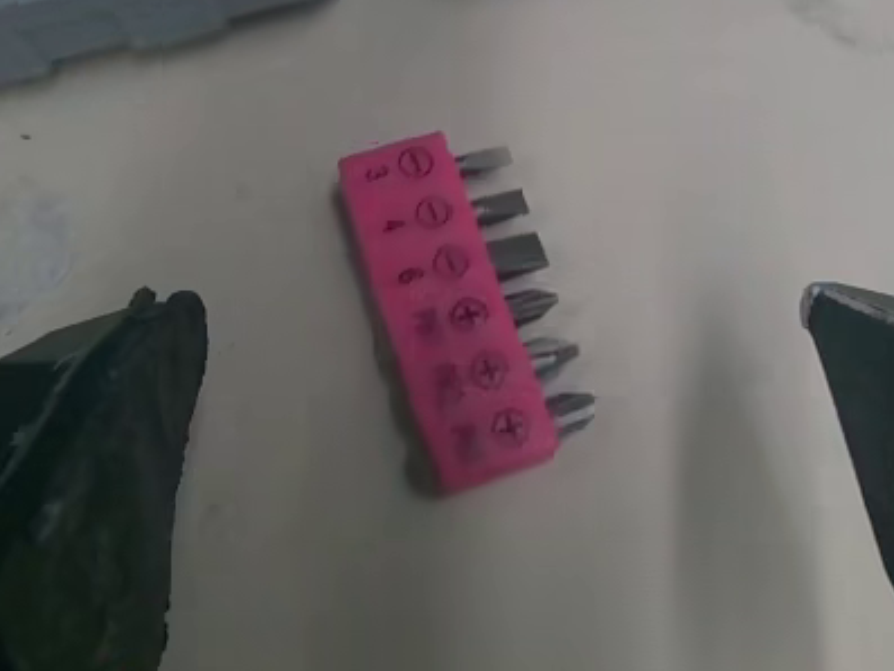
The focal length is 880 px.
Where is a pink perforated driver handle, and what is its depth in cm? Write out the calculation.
Position in the image: (474, 390)
Edges: (386, 148), (503, 477)
Span in pixels = √((503 - 386)² + (477 - 148)²) = 349 px
Real span ≈ 4.5 cm
Depth = focal length × real span / span in pixels = 880 × 4.5 / 349 = 11.3 cm
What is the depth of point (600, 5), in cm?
13.4
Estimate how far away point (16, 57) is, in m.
0.120
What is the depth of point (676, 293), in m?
0.117
